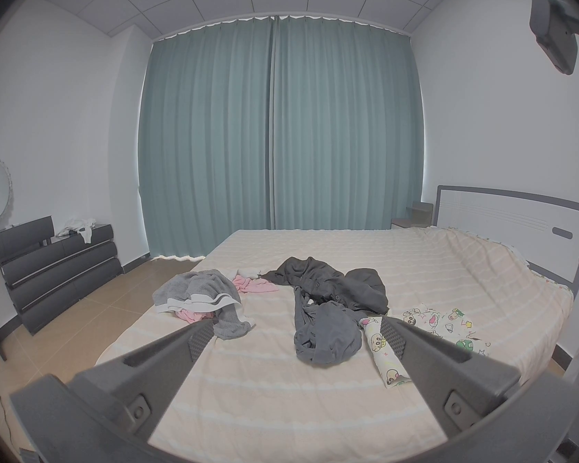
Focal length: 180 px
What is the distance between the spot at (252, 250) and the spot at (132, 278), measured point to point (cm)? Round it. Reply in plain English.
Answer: The vector from the spot at (252, 250) to the spot at (132, 278) has a length of 154 centimetres.
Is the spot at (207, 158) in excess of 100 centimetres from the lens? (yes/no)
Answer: yes
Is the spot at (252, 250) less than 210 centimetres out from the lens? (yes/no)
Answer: yes
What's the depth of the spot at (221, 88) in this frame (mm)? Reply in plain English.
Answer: The camera sees the spot at (221, 88) at a depth of 1508 millimetres.
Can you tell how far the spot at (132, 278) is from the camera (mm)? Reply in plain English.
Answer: In camera coordinates, the spot at (132, 278) has a depth of 1486 millimetres.
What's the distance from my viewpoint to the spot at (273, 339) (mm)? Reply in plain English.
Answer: The spot at (273, 339) appears at a camera distance of 403 millimetres.
